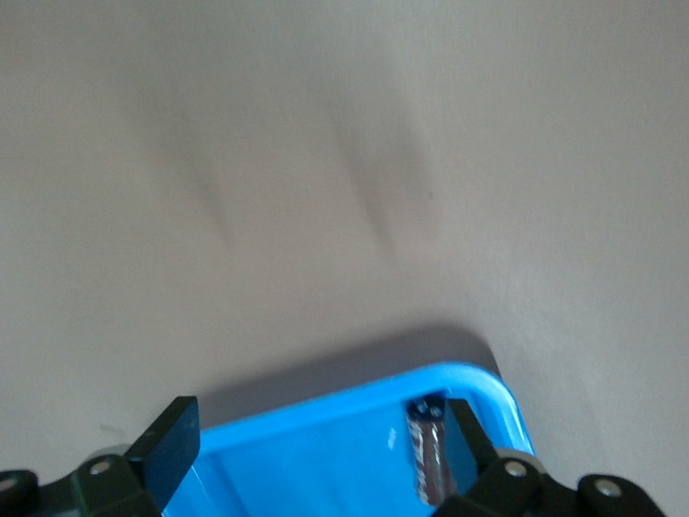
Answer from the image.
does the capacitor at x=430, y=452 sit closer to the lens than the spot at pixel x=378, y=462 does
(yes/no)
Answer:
Yes.
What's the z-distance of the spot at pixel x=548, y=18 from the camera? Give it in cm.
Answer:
21.0 centimetres.
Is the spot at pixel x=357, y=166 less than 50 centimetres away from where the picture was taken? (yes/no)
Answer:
Yes.
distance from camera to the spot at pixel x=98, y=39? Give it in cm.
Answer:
24.7 centimetres.
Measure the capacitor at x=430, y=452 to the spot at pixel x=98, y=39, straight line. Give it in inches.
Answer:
12.5 inches.
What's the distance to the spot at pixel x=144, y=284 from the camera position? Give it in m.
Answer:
0.284 metres.
